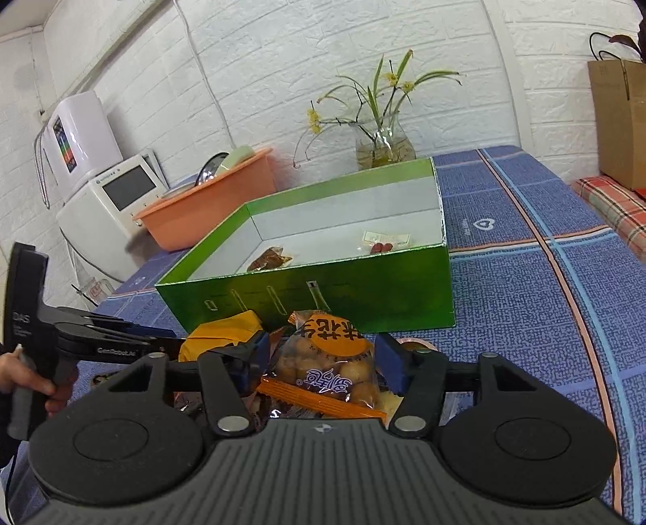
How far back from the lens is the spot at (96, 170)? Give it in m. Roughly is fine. 0.64 m.
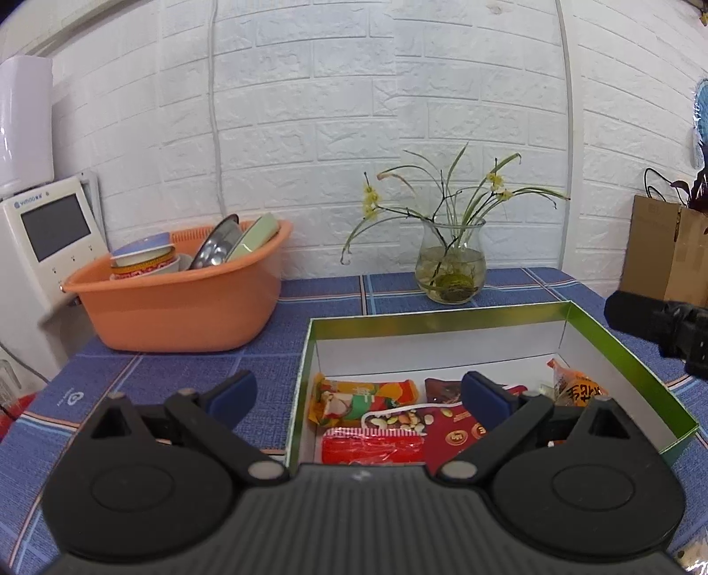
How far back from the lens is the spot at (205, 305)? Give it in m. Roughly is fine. 0.32 m.
